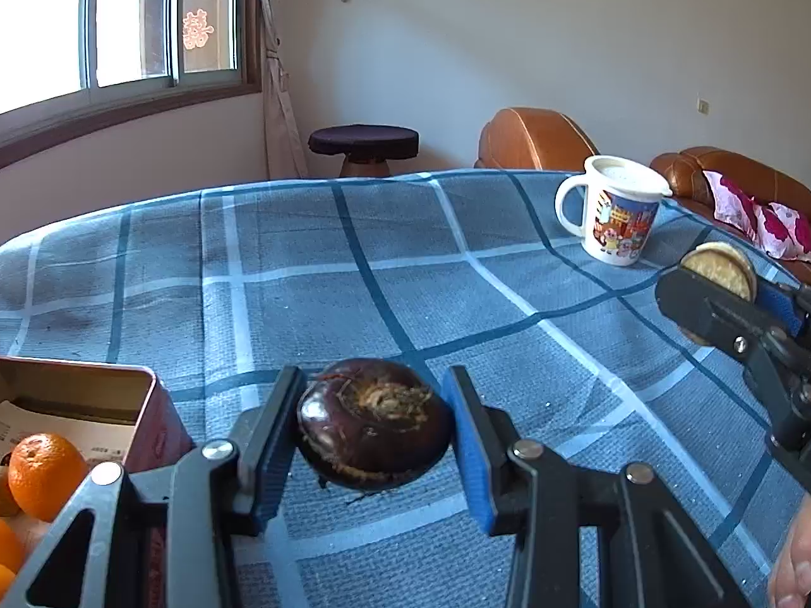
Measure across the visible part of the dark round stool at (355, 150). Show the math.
Actual size ≈ 55.8 cm
Endpoints: (311, 151), (417, 149)
Apparent size = √((417 - 311)² + (151 - 149)²) = 106 px
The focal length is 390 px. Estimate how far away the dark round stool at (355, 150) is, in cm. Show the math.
Depth = focal length × actual size / apparent size = 390 × 55.8 / 106 = 205.3 cm
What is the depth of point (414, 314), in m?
0.28
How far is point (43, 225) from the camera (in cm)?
84.3
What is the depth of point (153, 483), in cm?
6.5
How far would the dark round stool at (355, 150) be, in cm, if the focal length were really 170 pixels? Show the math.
Depth = focal length × actual size / apparent size = 170 × 55.8 / 106 = 89.5 cm
